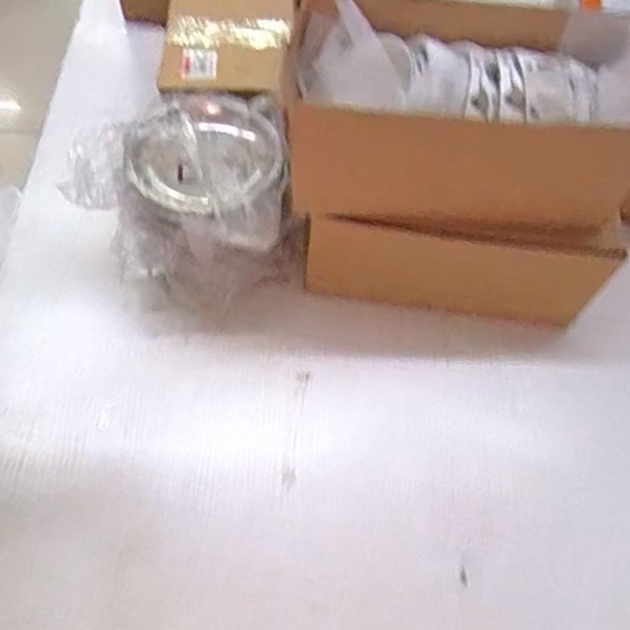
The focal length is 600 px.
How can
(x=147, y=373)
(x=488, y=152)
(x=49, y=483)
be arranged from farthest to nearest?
(x=147, y=373) → (x=49, y=483) → (x=488, y=152)

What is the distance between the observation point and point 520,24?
0.47m

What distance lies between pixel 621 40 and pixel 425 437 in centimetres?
35.0

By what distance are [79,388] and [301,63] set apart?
1.144ft

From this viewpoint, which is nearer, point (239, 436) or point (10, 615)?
point (10, 615)

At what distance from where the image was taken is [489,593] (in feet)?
1.58

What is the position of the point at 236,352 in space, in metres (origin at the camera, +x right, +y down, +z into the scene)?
(-0.075, 0.036, 0.577)

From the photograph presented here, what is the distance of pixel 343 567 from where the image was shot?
1.594 ft

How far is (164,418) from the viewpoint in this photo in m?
0.55

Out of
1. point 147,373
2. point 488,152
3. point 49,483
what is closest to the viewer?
point 488,152

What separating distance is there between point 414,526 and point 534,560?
0.327 ft

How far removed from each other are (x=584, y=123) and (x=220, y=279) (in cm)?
32.9

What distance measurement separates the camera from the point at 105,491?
0.51m

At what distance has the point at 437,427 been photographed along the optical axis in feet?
1.75

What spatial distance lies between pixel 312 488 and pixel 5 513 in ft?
0.80

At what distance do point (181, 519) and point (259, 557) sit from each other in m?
0.07

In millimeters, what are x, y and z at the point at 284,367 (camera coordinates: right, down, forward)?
(-29, 49, 569)

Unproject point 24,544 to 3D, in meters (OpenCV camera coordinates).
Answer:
(-0.225, 0.178, 0.479)

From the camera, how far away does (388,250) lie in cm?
53.4

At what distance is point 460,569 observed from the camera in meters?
0.49

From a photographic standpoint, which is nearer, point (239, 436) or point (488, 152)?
point (488, 152)

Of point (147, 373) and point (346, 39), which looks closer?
point (346, 39)

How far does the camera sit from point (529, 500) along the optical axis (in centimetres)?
51.1
